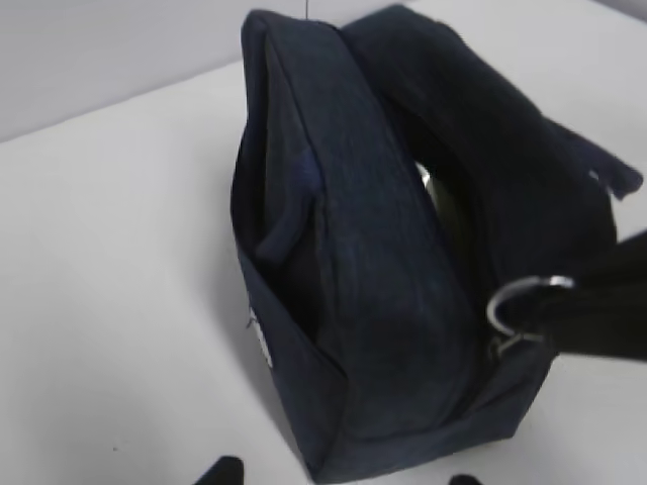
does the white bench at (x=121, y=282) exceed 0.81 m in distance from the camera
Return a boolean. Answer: false
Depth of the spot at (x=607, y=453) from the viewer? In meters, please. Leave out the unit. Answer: 0.318
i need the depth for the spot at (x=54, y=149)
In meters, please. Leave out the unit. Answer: 0.462
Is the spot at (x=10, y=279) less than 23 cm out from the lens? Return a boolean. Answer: false
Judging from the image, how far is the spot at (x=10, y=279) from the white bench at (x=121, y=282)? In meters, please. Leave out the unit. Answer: 0.085
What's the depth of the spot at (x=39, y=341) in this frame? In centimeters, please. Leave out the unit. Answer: 36.2
